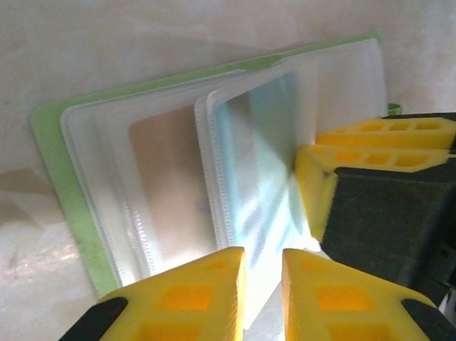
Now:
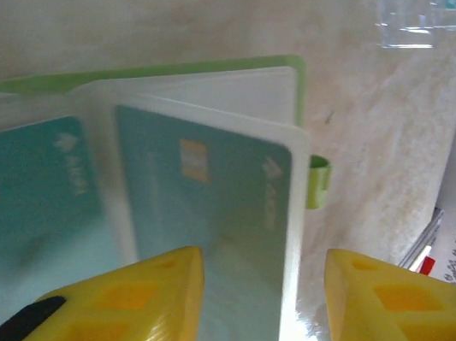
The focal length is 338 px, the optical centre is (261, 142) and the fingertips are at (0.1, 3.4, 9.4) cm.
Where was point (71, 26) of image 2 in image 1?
[265, 34]
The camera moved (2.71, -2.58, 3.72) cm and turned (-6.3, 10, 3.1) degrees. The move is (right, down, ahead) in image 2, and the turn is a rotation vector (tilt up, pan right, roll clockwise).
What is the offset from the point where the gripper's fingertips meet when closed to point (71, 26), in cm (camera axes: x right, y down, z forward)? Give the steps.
In image 1: (265, 34)
Lens distortion: small
With the camera's turn undone = (265, 34) rotated by (6.3, -10, -3.1) degrees = (197, -9)
Parallax in x = 197 - 71 = 126 px
Pixels from centre = 197 - 261 = -64 px
Depth = (focal length × move right - pixels from centre × move ahead) / parallax = (338 × 2.71 - (-64) × 3.72) / 126 = (915.98 - (-238.08)) / 126 = 1154.06 / 126 = 9.2 cm
Right of the camera = (x - centre x) × depth / focal length = (71 - 261) × 9.2 / 338 = -5.2 cm
Down from the camera = (y - centre y) × depth / focal length = (26 - 142) × 9.2 / 338 = -3.2 cm
Offset = (right, down, depth) - fingertips = (-5.2, -3.2, 9.2) - (0.1, 3.4, 9.4) = (-5.3, -6.6, -0.2) cm
Would the fingertips close on that exact spot? no
